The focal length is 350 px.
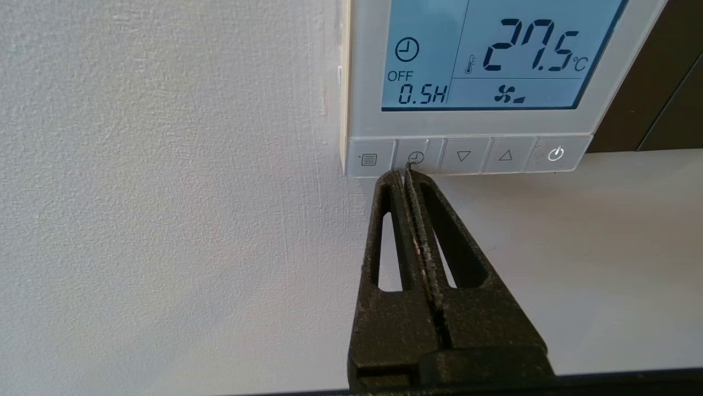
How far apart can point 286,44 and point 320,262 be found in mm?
100

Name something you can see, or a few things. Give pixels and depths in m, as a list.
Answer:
- dark brown plate (653,82): 0.121 m

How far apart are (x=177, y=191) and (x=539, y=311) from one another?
21.3 cm

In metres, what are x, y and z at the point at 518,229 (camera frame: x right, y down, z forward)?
(0.081, 0.015, 0.173)

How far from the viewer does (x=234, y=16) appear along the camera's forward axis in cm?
10.4

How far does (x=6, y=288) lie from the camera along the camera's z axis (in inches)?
6.00

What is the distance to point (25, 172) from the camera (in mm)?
124

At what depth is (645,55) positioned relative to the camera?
0.114 meters

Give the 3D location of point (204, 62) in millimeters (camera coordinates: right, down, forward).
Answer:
(-47, -43, 111)

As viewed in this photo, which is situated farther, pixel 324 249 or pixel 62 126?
pixel 324 249

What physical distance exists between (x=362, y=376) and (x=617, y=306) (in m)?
0.237

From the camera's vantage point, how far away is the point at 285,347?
0.698 ft

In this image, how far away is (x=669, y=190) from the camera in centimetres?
17.0

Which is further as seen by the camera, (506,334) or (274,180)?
(274,180)

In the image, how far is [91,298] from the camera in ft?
0.545

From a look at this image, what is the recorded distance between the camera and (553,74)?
109 millimetres

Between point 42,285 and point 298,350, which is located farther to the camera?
point 298,350

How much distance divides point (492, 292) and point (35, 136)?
14.9cm
